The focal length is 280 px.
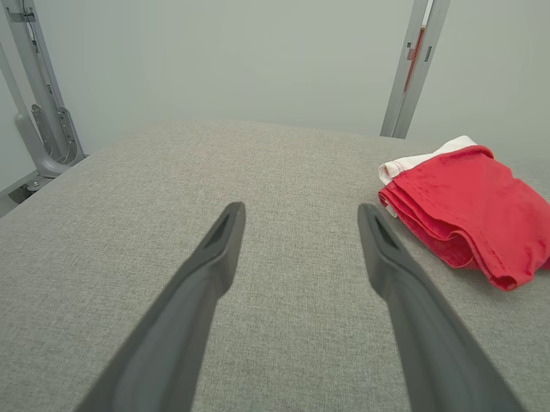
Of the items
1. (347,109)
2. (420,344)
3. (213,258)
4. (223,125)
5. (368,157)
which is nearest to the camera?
(420,344)

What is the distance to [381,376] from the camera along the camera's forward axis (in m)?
0.177

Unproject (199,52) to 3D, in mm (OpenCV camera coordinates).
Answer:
(-202, -411, 737)

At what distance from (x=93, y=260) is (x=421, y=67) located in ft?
2.577

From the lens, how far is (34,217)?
0.286 metres

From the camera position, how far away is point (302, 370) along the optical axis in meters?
0.181

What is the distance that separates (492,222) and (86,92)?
3.446 feet

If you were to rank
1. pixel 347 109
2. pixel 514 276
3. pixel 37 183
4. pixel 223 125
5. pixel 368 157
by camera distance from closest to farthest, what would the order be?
pixel 514 276, pixel 368 157, pixel 223 125, pixel 347 109, pixel 37 183

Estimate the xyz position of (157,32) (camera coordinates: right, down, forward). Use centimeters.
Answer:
(-30.8, -45.6, 72.2)

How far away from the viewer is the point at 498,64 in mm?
633

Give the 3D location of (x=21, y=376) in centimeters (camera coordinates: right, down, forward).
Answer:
(-16.0, 10.8, 17.8)

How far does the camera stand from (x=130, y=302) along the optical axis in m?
0.212

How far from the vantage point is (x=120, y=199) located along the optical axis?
0.301 meters

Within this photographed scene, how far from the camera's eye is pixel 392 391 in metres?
0.172

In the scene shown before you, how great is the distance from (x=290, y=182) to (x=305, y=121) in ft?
1.714

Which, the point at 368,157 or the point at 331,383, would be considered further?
the point at 368,157

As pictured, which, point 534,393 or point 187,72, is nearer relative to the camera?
point 534,393

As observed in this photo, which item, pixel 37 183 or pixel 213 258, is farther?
pixel 37 183

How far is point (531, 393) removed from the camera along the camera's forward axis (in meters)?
0.166

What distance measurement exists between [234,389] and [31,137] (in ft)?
3.348

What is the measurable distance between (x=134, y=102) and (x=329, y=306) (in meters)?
0.880

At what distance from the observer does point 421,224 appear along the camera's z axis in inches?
9.49

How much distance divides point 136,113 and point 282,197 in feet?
2.511
